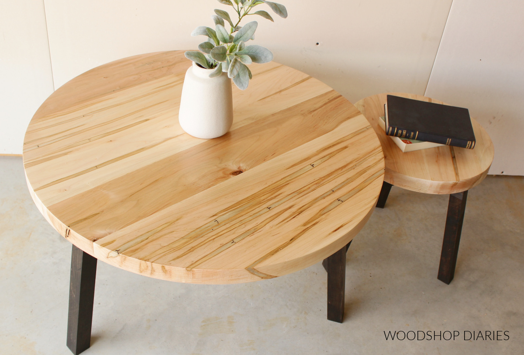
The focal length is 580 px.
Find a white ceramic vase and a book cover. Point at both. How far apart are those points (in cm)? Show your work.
White ceramic vase: pixel (206, 103), depth ≈ 128.7 cm
Book cover: pixel (429, 122), depth ≈ 151.8 cm
Gap in the image plane ≈ 56.0 cm
Depth gap = 151.8 - 128.7 = 23.1 cm
Straight-line distance = √(gap in the image plane² + depth gap²) = √(56.0² + 23.1²) = 60.6 cm
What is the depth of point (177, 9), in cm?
172.4
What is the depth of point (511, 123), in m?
2.011
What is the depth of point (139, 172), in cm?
125.8
